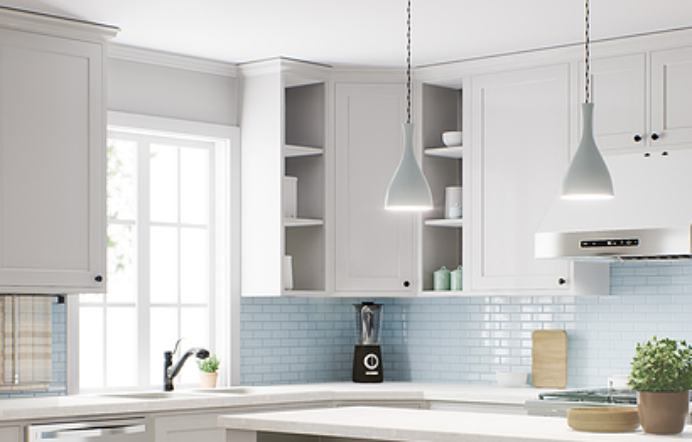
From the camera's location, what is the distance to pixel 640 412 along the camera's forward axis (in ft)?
11.3

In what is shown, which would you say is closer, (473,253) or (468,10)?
(468,10)

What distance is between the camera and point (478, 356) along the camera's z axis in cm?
641

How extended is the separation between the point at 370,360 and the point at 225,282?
878mm

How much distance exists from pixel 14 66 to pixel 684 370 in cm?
296

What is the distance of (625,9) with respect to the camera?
5.00 metres

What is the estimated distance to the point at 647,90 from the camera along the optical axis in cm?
545

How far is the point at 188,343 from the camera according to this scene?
6149 mm

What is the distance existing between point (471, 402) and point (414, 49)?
5.37 feet

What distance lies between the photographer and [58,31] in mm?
5203

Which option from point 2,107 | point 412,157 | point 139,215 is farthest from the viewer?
point 139,215

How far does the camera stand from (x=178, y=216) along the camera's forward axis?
6.15 m

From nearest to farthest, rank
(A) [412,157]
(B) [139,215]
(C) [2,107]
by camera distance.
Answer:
(A) [412,157] → (C) [2,107] → (B) [139,215]

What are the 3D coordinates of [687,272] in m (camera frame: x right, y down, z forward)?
(1.55, 0.23, 5.65)

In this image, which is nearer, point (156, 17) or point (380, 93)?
point (156, 17)

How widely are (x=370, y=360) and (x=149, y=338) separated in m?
1.19

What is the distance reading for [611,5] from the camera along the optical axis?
495cm

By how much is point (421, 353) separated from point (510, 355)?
1.83 ft

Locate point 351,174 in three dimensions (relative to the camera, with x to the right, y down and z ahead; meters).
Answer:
(0.03, -0.23, 6.23)

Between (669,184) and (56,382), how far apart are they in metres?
2.74

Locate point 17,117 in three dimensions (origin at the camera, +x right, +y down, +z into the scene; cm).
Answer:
(-130, -41, 507)

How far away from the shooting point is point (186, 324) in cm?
613
